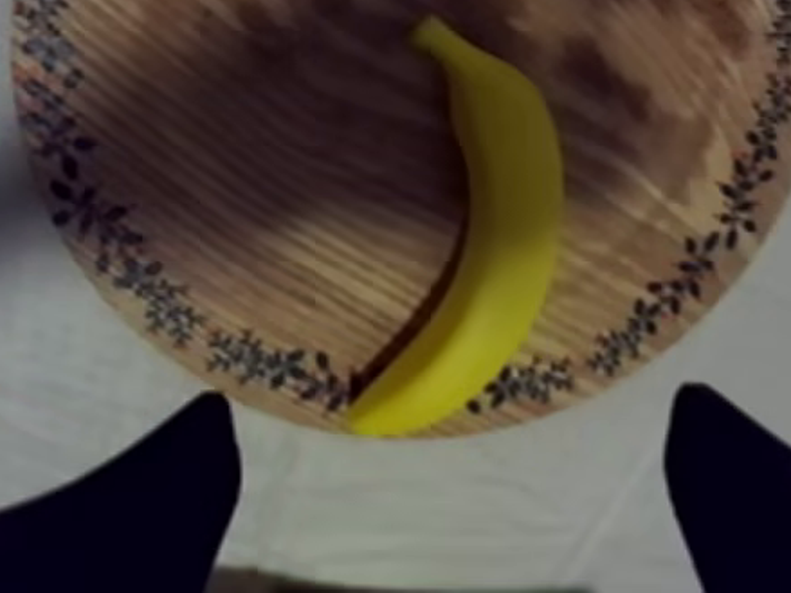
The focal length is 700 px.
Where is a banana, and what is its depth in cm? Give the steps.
Pixel: (494, 242)
Endpoints: (428, 428), (500, 62)
Span in pixels = sqrt((500 - 428)^2 + (428 - 62)^2) = 373 px
Physical span ≈ 12.9 cm
Distance from the camera = focal length * physical span / span in pixels = 700 * 12.9 / 373 = 24.2 cm
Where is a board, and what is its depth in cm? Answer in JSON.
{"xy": [215, 150], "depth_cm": 22.3}
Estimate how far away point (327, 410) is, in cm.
26.1
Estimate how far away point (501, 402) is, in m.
0.28
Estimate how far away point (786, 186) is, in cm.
27.2
